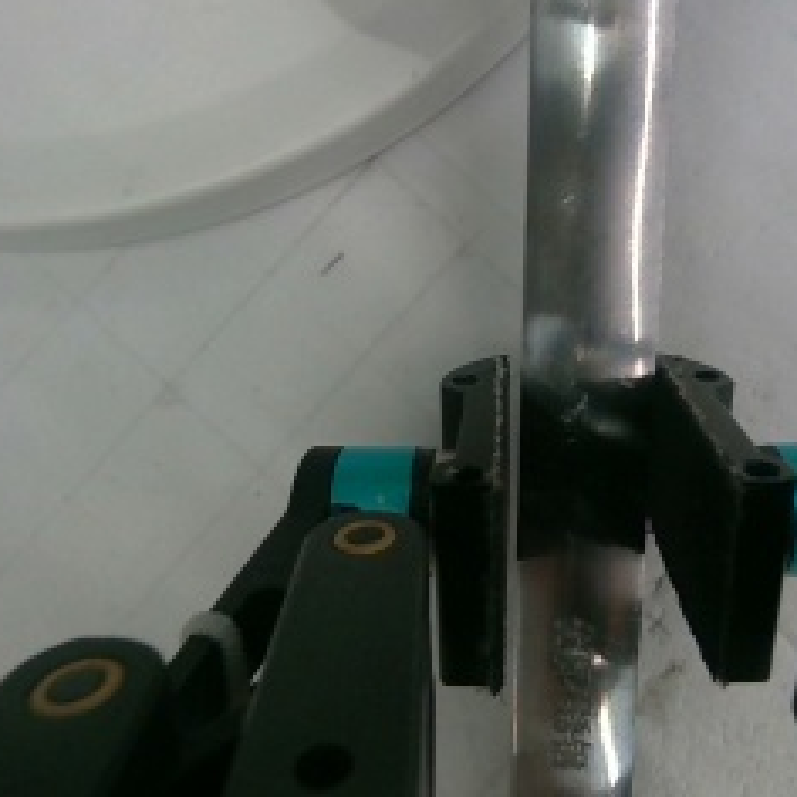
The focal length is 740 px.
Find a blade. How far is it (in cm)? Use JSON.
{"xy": [599, 25], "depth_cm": 8.6}
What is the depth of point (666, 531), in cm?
8.5
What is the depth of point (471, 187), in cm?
11.2
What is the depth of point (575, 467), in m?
0.09
